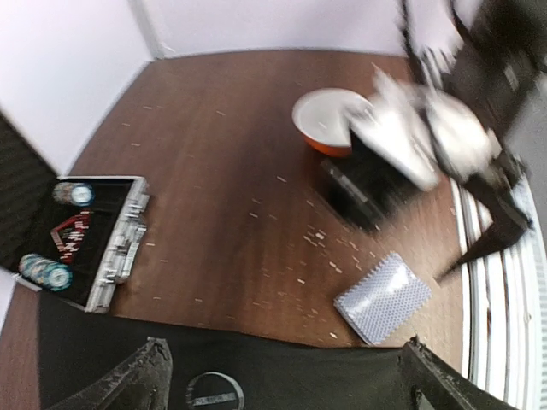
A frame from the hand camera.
Q: Under 22 cm from the camera, the spot at pixel 511,213? Answer yes or no.
A: yes
Q: what is distance of the spot at pixel 79,155 to the camera
No need to be exact.
A: approximately 50 cm
Q: Can you tell how far the spot at pixel 60,371 is from the camera? No need to be exact.
A: approximately 26 cm
